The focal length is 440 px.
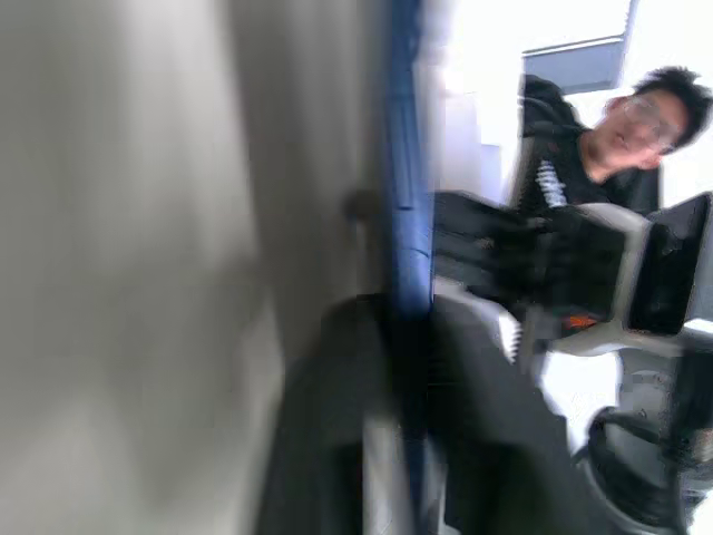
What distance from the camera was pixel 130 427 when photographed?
8.0cm

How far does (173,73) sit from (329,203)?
2.47 inches

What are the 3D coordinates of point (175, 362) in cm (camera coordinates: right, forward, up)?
(-3.6, 8.8, -1.9)

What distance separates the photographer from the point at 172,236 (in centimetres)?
8.4

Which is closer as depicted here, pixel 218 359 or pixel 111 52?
pixel 111 52

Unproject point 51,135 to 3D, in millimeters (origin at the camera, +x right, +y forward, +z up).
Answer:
(-45, 64, 20)

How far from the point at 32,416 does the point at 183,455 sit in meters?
0.034

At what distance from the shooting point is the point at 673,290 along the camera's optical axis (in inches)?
5.05

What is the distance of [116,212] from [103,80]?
21 mm

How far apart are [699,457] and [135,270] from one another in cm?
14.8

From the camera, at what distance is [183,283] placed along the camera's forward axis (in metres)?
0.088

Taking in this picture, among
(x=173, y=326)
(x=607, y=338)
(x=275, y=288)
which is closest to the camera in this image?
(x=173, y=326)

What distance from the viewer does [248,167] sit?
10.2cm

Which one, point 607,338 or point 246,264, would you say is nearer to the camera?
point 246,264

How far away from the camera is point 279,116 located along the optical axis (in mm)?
111

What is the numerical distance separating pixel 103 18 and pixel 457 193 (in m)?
0.123

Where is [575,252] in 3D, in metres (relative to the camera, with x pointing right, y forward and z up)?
(0.079, 0.155, 0.007)

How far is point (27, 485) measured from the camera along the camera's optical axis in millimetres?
65

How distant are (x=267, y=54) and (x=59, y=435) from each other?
9.1 centimetres

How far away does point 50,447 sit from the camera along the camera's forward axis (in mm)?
68

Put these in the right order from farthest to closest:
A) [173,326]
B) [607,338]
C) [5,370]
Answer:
[607,338], [173,326], [5,370]

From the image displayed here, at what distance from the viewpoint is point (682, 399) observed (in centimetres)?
11.6

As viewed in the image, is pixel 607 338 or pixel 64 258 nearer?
pixel 64 258
